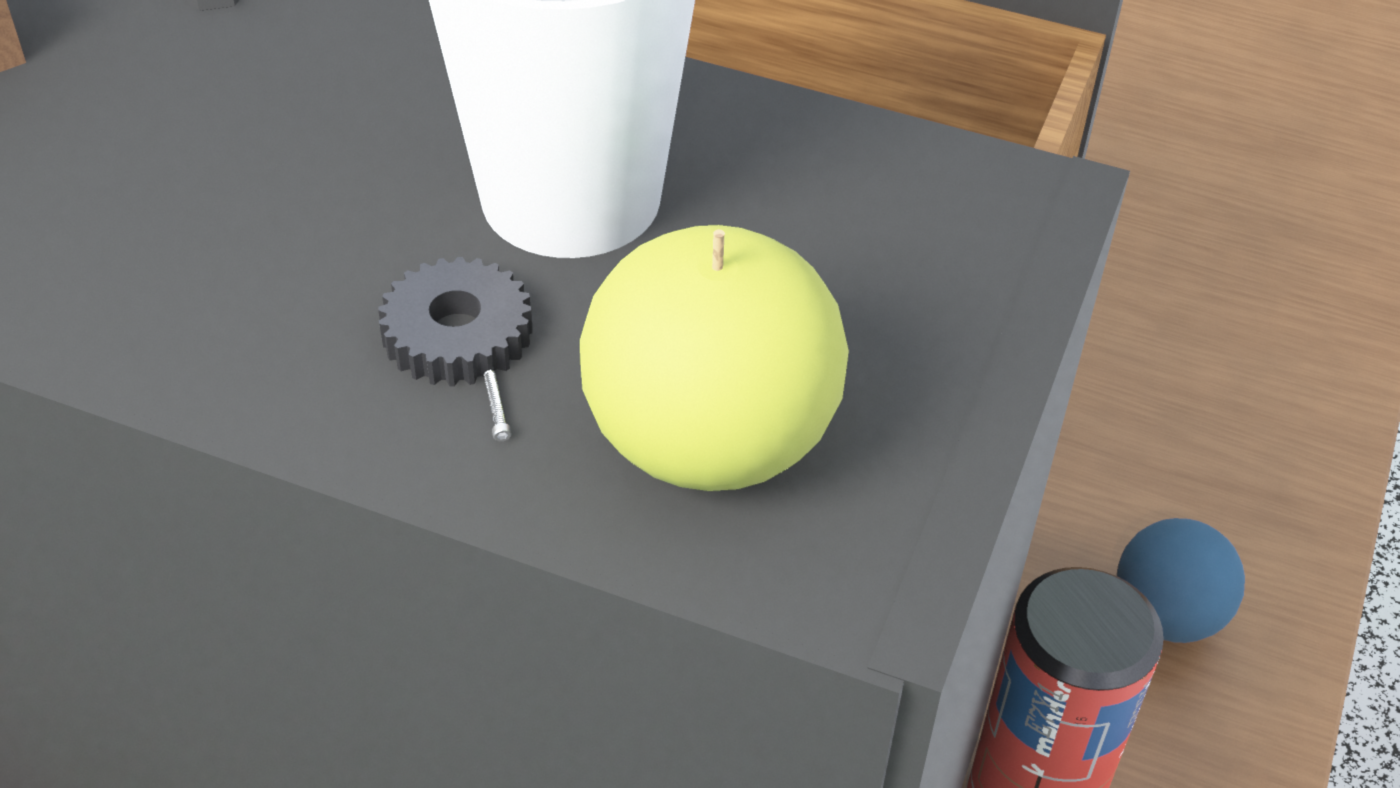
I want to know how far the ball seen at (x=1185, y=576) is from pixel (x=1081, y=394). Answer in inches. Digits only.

6.3

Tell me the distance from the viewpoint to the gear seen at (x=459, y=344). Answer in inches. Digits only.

17.2

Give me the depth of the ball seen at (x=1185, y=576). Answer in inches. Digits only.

28.8

